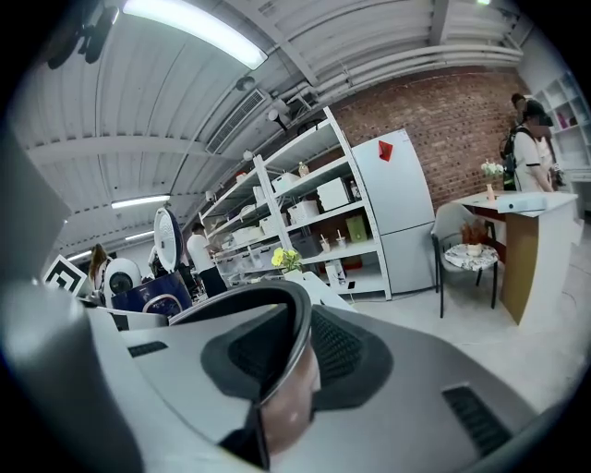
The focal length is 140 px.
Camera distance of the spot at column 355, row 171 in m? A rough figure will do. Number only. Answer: 1.1
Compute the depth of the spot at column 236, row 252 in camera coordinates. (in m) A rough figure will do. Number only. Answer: 2.4
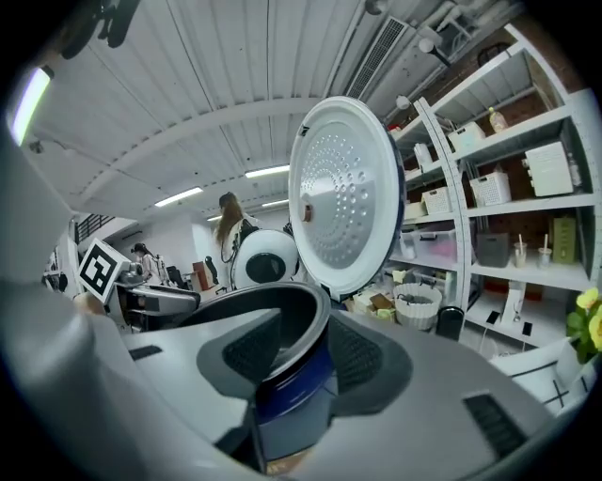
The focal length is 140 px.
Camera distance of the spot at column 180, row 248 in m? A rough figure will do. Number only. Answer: 4.0
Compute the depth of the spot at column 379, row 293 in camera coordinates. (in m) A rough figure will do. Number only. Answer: 1.5
